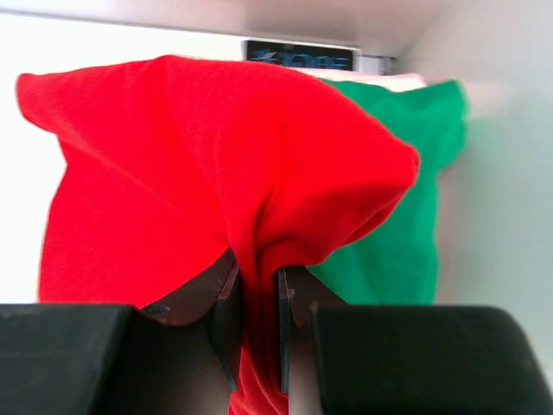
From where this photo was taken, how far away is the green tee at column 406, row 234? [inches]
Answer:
11.0 in.
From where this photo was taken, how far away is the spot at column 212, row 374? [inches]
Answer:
2.6 in.
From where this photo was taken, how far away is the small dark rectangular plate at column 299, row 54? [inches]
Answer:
13.1 in.
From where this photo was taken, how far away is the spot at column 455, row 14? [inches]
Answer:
10.6 in.
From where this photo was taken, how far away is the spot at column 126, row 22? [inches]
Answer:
12.2 in.
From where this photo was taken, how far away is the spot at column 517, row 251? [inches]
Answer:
8.5 in.
